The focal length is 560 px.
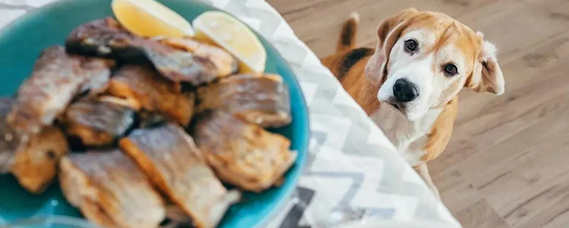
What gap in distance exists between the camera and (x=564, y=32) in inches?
69.3

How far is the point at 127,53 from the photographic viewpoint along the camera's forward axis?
1.68 ft

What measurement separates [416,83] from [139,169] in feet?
1.88

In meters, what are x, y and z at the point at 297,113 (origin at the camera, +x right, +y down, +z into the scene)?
(0.01, 0.00, 0.55)

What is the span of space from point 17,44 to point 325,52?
3.64 feet

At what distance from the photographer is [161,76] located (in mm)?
507

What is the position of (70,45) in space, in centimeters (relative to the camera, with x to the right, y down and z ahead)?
(-20, -6, 51)

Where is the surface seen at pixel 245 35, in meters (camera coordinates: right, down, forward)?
(-0.04, -0.08, 0.59)

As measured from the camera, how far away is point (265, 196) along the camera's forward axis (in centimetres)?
50

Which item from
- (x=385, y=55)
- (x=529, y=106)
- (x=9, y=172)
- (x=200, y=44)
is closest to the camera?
(x=9, y=172)

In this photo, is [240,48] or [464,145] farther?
[464,145]

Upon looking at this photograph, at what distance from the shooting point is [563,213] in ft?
4.38

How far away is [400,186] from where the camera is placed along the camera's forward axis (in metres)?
0.64

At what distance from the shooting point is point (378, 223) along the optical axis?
0.57 m

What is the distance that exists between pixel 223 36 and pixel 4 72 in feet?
0.69

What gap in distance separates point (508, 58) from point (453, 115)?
669 millimetres

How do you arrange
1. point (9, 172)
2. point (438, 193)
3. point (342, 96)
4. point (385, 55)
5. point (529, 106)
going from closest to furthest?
point (9, 172) < point (342, 96) < point (385, 55) < point (438, 193) < point (529, 106)

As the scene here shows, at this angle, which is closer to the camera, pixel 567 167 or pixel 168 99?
pixel 168 99

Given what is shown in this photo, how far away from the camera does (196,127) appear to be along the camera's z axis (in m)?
0.50

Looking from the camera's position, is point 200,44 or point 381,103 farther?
point 381,103

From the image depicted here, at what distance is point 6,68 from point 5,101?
63 mm

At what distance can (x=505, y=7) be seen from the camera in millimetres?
1830

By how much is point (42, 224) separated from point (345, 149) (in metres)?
0.35
